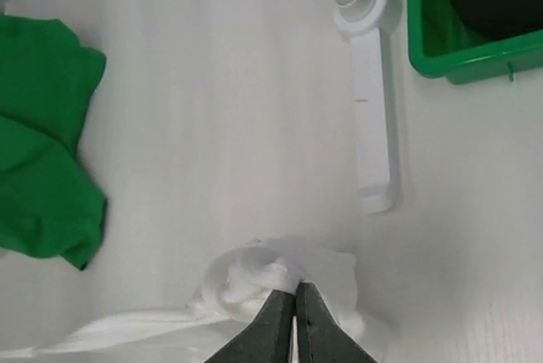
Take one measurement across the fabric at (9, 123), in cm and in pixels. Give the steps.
Physical size: about 30.6 cm
Opposite edges: (9, 17), (9, 247)
Size in the image = 247 - 17 = 230 px
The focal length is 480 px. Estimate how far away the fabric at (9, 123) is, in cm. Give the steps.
Distance = focal length * physical size / size in the image = 480 * 30.6 / 230 = 63.9 cm
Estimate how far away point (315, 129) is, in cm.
45.5
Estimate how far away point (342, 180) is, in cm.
43.2
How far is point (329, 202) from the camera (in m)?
0.44
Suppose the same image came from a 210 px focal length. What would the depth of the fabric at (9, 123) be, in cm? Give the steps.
Distance = focal length * physical size / size in the image = 210 * 30.6 / 230 = 27.9 cm
